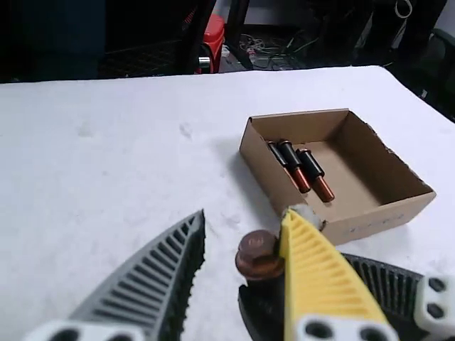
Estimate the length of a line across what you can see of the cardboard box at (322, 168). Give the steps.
Real size ≈ 17.0 cm
Edge pixels: (269, 115), (383, 230)
Apparent size = √((383 − 269)² + (230 − 115)²) = 162 px
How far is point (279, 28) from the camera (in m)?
2.401
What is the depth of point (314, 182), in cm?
35.8
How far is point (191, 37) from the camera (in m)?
0.638
